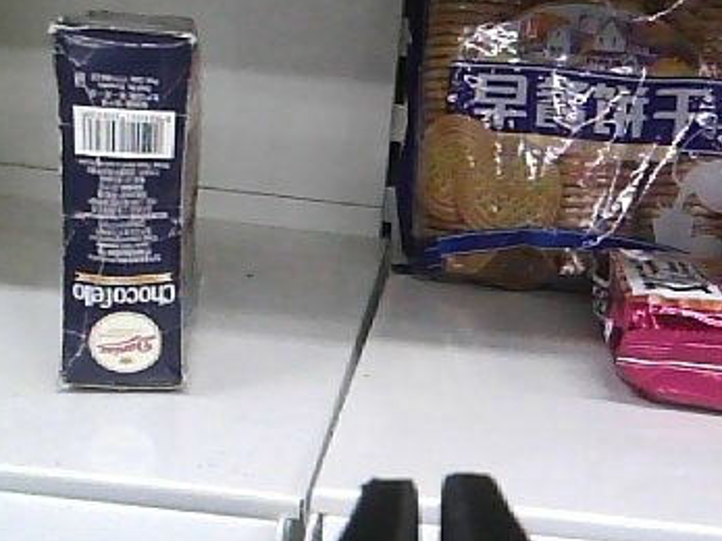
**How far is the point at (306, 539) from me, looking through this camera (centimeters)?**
29 centimeters

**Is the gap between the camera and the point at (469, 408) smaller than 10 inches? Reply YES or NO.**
NO

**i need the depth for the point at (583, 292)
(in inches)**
20 inches

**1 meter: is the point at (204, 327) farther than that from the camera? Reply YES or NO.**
NO

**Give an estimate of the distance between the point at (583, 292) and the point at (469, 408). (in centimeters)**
17 centimeters

